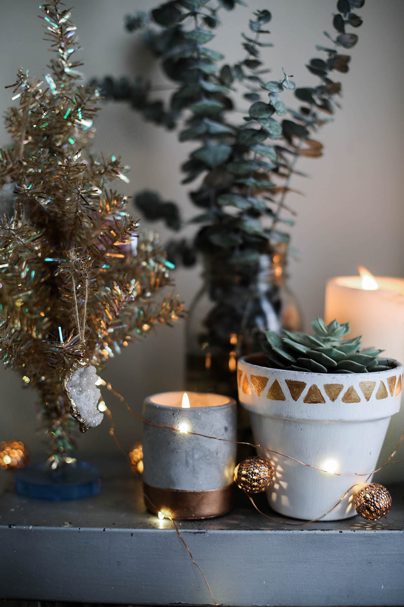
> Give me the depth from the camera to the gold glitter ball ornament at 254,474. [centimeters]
55.9 centimeters.
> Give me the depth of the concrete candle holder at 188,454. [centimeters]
55.9 centimeters.
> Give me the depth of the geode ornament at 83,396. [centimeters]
52.2 centimeters.
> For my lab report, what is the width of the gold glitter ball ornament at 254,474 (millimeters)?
30 millimeters.
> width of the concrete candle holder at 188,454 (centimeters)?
6.7 centimeters.
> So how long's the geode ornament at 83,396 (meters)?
0.043 meters.
